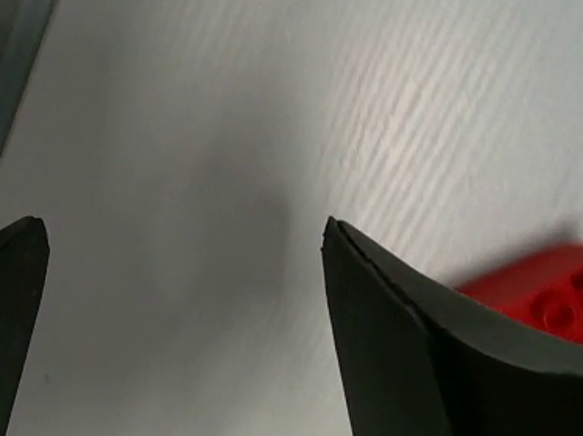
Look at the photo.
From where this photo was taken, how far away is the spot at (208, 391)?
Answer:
roughly 192 mm
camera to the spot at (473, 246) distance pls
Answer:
roughly 188 mm
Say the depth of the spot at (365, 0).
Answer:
roughly 169 mm
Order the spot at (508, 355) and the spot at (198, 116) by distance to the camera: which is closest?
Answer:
the spot at (508, 355)
